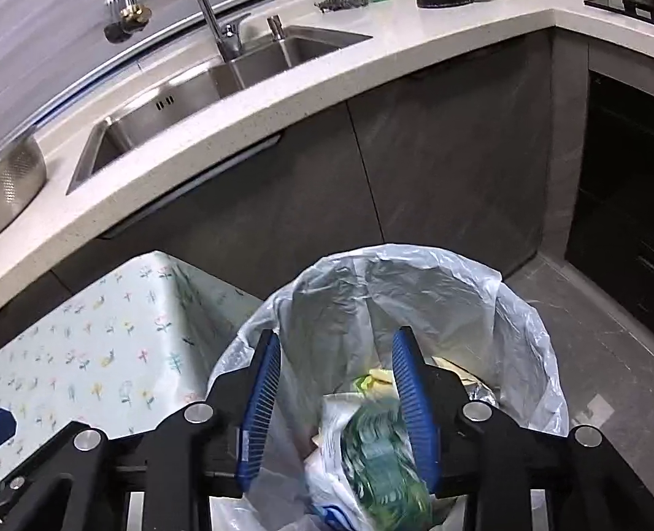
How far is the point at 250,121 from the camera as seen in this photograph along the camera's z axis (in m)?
0.455

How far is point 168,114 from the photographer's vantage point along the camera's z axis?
82.2 centimetres

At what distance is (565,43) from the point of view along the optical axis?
0.566 meters

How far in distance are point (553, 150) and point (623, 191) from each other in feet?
0.687

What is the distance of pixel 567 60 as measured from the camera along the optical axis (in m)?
0.590

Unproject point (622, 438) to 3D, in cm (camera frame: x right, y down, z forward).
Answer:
(73.2, 44.6, 66.4)

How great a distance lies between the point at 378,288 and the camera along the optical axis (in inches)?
12.60

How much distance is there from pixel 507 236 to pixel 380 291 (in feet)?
2.410

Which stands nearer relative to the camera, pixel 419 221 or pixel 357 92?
pixel 357 92

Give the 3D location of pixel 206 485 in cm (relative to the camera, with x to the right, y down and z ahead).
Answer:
(-2.5, 4.5, 6.5)

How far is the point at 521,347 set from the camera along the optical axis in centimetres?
23.6

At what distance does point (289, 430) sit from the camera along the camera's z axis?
33.2cm

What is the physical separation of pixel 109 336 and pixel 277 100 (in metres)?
0.350

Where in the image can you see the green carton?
(386, 473)

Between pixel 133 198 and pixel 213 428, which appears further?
pixel 133 198

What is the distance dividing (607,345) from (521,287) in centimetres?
32.7

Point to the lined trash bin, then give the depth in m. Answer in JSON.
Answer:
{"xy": [524, 325], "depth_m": 0.226}

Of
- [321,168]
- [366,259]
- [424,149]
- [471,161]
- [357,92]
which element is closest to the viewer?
[366,259]

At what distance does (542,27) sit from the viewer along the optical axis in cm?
54.5
